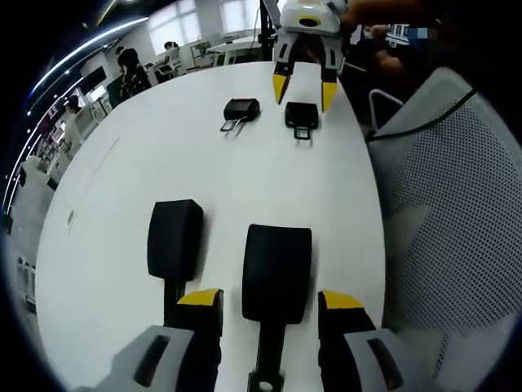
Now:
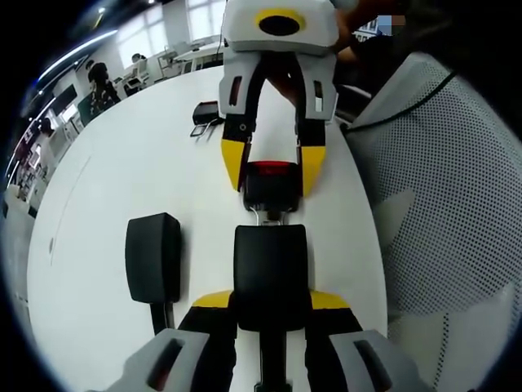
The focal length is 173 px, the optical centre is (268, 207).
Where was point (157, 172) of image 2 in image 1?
[186, 161]
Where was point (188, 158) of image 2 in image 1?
[216, 150]
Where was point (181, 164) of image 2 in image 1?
[209, 155]
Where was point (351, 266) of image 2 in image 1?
[358, 270]
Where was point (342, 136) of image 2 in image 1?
[366, 143]
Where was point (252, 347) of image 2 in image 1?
[253, 336]
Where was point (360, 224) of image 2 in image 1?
[373, 231]
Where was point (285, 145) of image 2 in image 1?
[311, 147]
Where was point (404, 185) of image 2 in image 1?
[420, 198]
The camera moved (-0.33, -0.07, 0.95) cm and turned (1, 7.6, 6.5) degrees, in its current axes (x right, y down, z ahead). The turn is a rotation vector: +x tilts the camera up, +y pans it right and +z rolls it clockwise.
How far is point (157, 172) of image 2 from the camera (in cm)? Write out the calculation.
In image 1: (186, 161)
Lens distortion: too large to triangulate
Depth by eye: about 18.6 cm
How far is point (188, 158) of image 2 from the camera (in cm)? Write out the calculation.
In image 1: (216, 150)
Lens distortion: too large to triangulate
Depth by eye: about 19.5 cm
